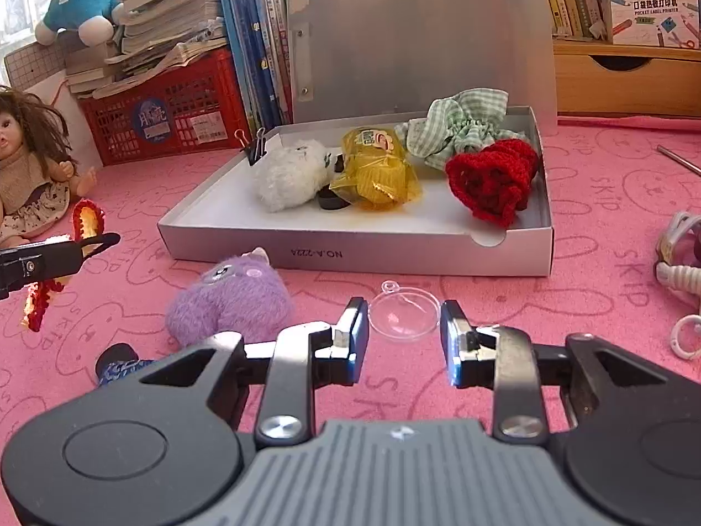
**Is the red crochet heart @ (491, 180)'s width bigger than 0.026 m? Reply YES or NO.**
YES

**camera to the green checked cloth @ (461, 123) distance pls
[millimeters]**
366 mm

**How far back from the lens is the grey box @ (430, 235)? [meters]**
0.23 m

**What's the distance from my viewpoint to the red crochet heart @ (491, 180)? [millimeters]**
273 mm

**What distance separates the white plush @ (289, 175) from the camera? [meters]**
0.34 m

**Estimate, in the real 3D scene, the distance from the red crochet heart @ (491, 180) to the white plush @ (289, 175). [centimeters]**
17 cm

